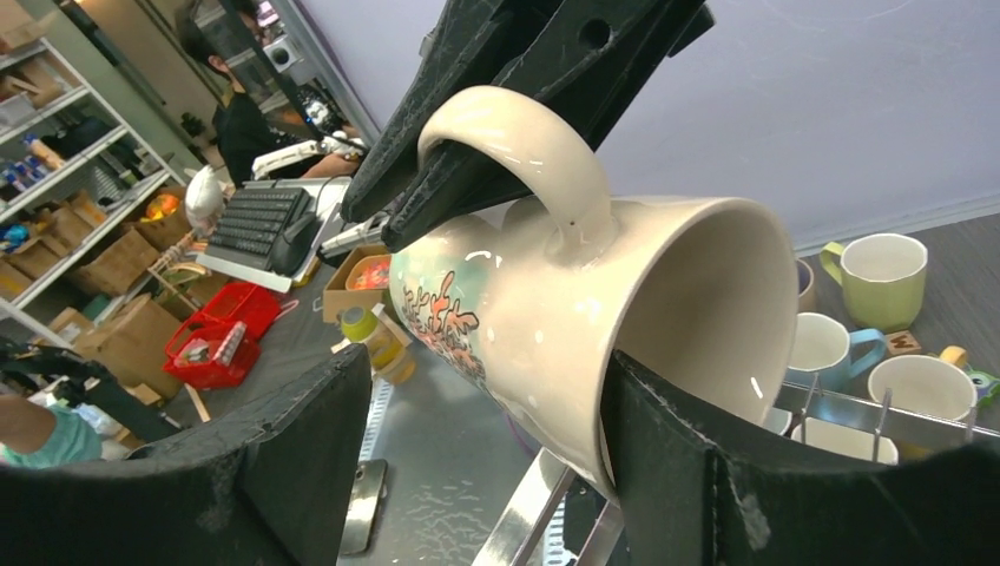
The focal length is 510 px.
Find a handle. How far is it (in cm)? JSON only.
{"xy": [487, 118], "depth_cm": 11.6}
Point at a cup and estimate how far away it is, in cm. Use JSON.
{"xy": [880, 274], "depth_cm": 61.7}
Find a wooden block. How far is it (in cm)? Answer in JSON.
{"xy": [901, 342], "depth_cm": 60.8}
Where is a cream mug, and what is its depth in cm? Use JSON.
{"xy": [567, 276], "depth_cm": 13.0}
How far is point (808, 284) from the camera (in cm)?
61.8
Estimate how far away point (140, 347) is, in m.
2.608
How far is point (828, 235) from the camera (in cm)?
83.5
